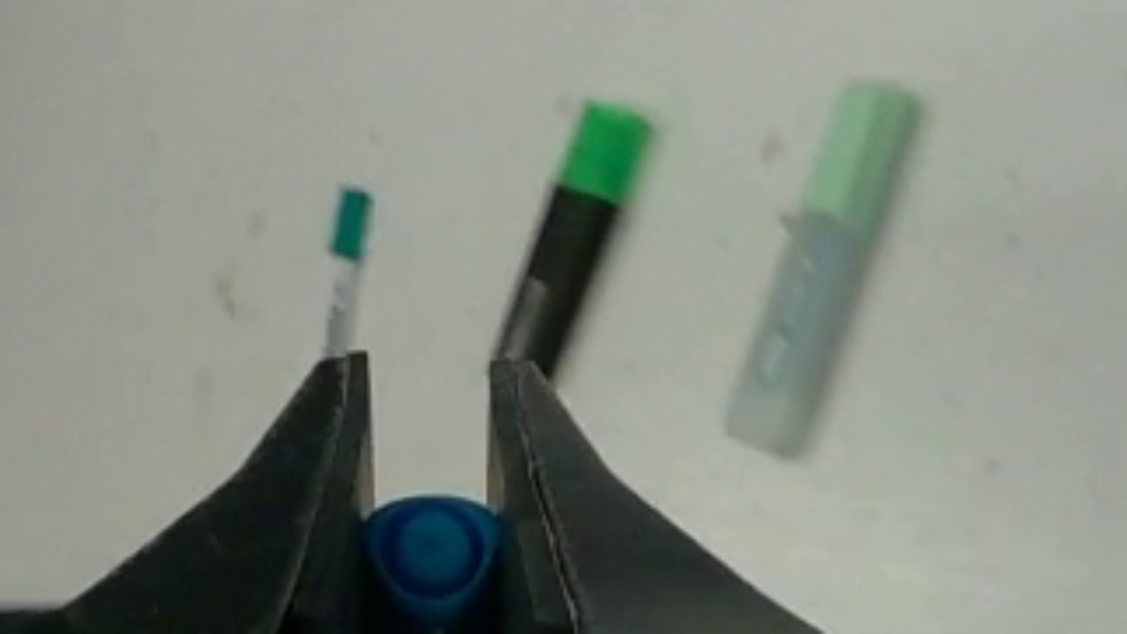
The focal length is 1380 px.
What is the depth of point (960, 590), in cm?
36.7
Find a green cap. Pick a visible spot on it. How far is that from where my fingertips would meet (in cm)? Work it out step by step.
Where the fingertips would meet: at (431, 324), depth ≈ 14.9 cm
Green cap: at (600, 169), depth ≈ 47.7 cm
Ahead = object depth − fingertip depth = 47.7 − 14.9 = 32.8 cm
Right of the fingertips ≈ 5.5 cm
Down from the fingertips ≈ -1.4 cm
Total distance = √(ahead² + right² + down²) = √(32.8² + 5.5² + (-1.4)²) = 33.3 cm
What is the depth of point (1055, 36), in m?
0.41
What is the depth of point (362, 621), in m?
0.12
